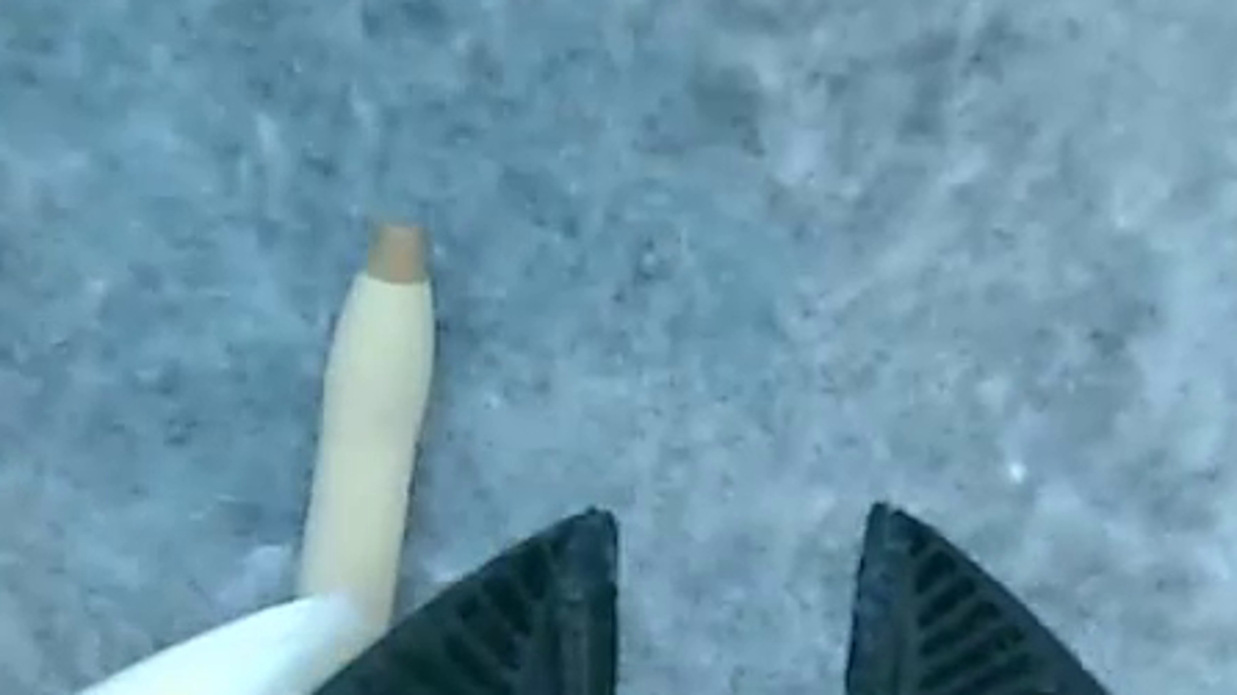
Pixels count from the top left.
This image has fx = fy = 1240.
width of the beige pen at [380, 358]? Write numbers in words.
One centimetre
